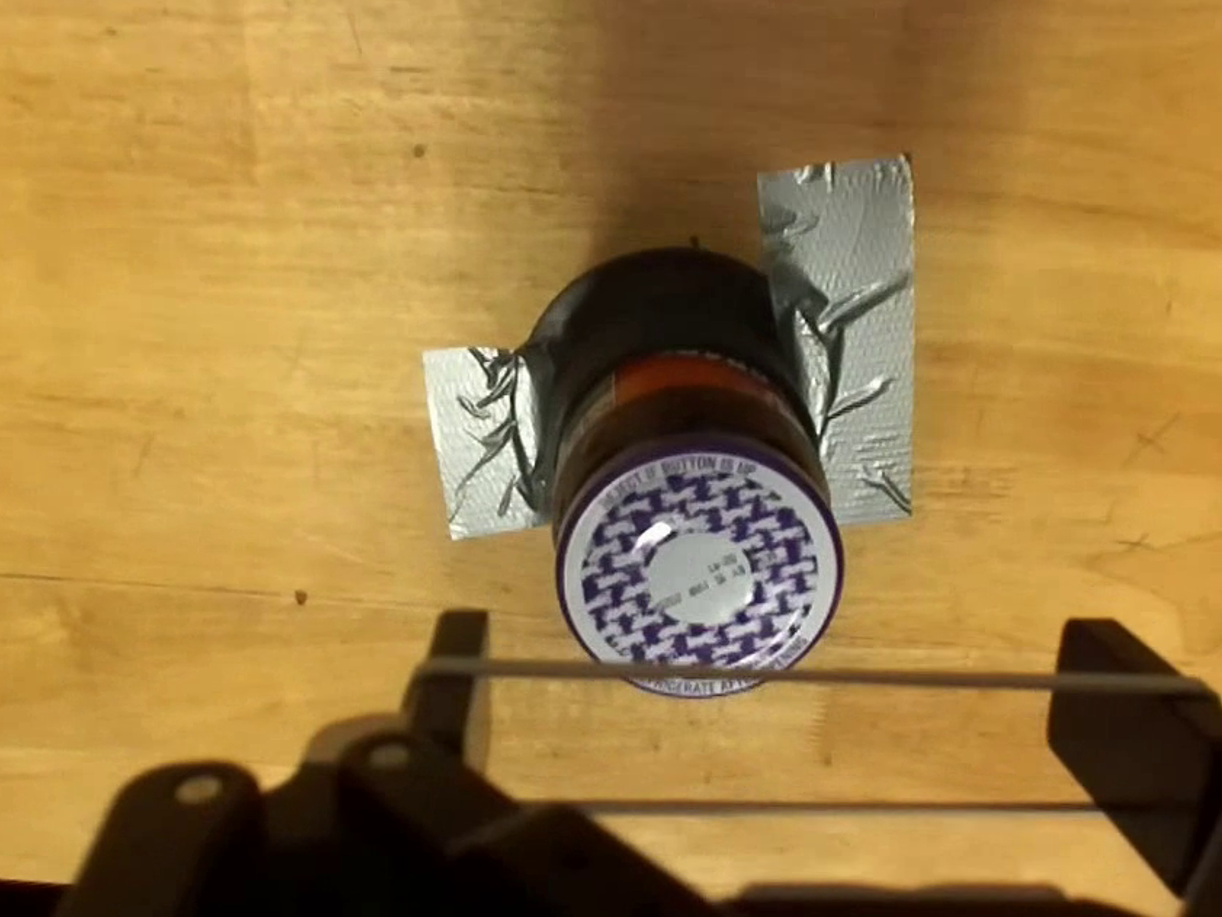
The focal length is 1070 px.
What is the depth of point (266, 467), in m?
0.381
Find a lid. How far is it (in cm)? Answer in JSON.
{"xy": [696, 529], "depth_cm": 23.2}
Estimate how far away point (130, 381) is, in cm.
37.0
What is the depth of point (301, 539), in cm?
39.1
